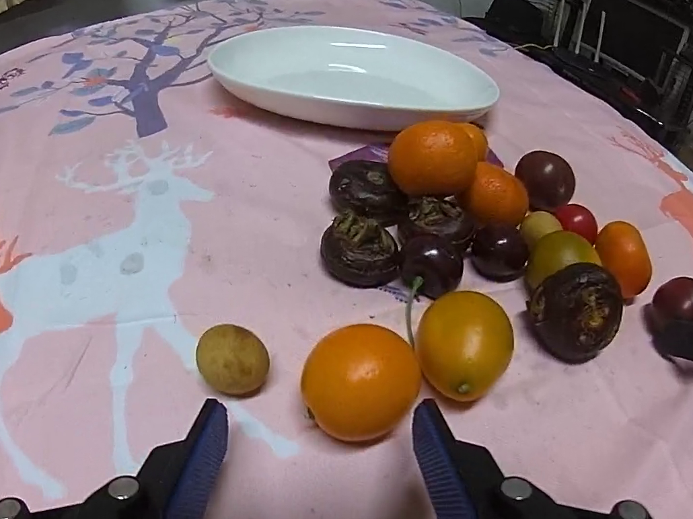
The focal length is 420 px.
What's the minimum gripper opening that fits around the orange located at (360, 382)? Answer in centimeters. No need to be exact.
It's about 4 cm across.
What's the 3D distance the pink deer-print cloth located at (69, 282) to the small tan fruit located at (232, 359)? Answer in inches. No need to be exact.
I get 4 in.
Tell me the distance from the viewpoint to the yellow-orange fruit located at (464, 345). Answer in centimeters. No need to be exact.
Roughly 13 cm from the viewpoint.
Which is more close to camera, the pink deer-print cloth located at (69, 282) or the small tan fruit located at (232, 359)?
The small tan fruit is the nearer one.
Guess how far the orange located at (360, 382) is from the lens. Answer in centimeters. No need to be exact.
Its depth is about 12 cm.
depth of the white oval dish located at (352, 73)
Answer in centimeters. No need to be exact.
Looks like 36 cm.
